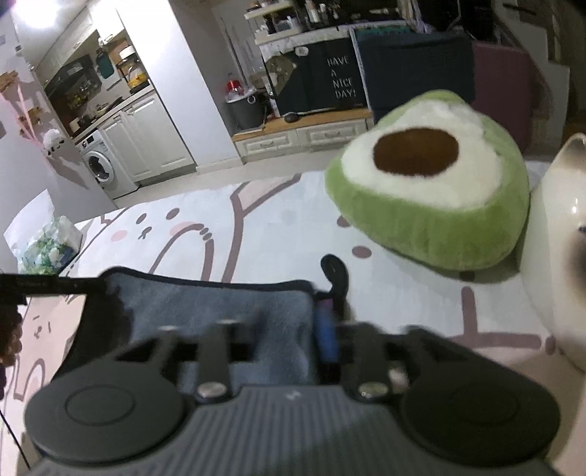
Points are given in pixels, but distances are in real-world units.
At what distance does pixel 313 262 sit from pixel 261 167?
182.1 cm

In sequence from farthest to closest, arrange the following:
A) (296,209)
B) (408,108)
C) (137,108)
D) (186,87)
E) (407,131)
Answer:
1. (137,108)
2. (186,87)
3. (296,209)
4. (408,108)
5. (407,131)

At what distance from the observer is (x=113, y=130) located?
1.964 meters

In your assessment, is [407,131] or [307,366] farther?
[407,131]

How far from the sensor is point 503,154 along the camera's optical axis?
139mm

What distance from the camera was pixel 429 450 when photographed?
0.035 m

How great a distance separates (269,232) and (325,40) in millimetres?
1627

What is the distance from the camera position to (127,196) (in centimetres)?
252.8

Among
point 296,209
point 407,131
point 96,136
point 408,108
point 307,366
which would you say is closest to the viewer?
point 307,366

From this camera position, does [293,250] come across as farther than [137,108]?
No

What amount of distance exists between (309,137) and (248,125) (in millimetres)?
475

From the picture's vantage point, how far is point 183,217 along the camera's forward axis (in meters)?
0.362

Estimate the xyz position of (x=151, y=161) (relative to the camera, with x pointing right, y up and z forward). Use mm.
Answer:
(-1331, 824, 2226)

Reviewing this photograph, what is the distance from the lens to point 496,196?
0.427 feet

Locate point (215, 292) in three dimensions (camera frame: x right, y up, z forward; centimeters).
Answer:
(-7.1, -4.0, 24.5)

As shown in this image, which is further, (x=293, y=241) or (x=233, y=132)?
(x=233, y=132)

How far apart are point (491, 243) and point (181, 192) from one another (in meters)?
2.283

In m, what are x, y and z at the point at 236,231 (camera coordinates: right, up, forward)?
(-0.064, 0.020, 0.306)

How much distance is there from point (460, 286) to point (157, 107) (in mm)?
2289

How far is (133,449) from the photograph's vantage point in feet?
0.110

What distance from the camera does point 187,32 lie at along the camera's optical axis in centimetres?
130.0

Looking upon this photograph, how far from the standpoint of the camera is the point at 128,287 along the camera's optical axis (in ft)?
0.826

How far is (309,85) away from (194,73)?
0.801 metres
